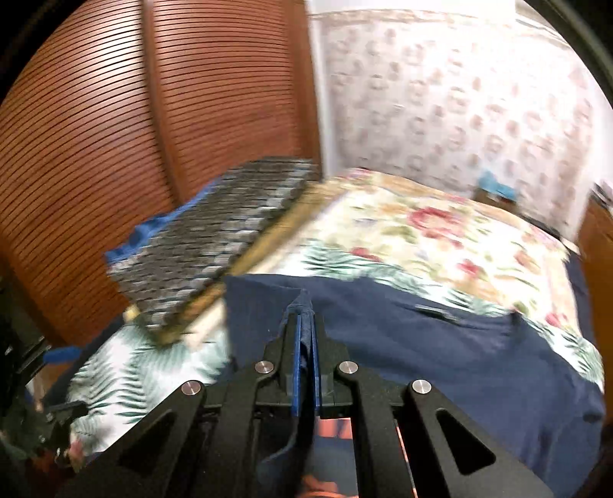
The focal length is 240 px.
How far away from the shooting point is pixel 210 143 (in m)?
0.81

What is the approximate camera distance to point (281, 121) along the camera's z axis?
1.06 metres

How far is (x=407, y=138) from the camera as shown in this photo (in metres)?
1.68

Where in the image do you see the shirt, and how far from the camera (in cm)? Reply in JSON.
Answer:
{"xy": [422, 337], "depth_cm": 19.3}

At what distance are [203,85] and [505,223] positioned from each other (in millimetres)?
1439

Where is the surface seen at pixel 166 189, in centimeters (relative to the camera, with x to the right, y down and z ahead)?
(-52.2, -27.5, 76.3)

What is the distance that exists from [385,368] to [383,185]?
47.07 inches

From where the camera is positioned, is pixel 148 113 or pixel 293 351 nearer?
pixel 293 351

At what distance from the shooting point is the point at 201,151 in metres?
0.79

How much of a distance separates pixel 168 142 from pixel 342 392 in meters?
0.90

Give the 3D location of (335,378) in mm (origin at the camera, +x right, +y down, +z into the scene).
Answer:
(10, 39, 74)

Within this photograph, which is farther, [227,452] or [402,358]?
[402,358]

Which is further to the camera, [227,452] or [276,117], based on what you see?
[276,117]

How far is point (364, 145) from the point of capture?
1983 millimetres

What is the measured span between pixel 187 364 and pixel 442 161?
6.770 ft

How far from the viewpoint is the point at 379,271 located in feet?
0.92

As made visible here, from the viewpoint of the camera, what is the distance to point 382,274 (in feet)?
0.90

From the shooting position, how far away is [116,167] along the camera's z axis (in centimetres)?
56.4
